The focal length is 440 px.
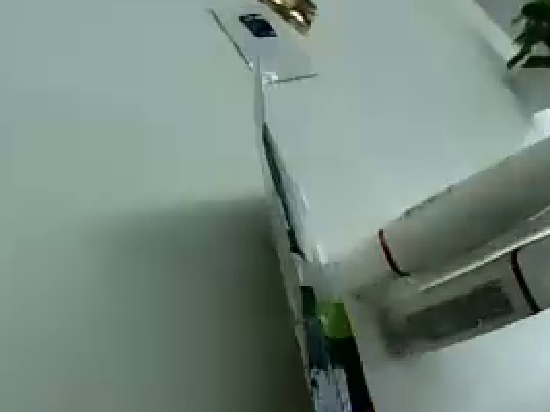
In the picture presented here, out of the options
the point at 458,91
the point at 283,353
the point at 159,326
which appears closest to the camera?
the point at 159,326

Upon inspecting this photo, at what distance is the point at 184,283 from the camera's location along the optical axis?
0.528 ft

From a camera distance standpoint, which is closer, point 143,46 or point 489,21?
point 143,46

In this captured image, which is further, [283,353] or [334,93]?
[334,93]

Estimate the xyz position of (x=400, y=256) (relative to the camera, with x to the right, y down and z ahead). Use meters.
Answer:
(0.055, 0.022, 0.187)

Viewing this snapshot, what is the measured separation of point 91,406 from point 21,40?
0.15 metres

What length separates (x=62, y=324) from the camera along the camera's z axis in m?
0.13

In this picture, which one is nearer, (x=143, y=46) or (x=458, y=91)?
(x=143, y=46)

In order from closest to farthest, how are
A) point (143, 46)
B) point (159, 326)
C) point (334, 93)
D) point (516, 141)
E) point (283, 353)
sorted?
point (159, 326)
point (283, 353)
point (143, 46)
point (334, 93)
point (516, 141)

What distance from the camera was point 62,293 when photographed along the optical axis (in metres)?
0.13

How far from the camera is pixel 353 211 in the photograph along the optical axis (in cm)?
24.8

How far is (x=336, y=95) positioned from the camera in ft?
0.98

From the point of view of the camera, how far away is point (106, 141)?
0.551ft

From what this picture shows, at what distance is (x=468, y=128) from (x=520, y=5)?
7.964ft

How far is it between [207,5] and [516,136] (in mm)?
581

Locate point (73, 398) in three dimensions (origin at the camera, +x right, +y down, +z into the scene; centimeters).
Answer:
(-6.4, 5.9, 11.6)

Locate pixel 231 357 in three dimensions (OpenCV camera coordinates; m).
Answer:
(-0.017, 0.057, 0.158)

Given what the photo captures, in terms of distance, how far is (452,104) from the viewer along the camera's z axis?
18.55 inches

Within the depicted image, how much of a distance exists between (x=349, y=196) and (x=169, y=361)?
148 mm

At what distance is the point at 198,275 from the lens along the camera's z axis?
0.17 m

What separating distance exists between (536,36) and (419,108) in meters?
0.65

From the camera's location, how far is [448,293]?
181 mm

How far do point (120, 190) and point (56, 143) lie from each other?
32mm
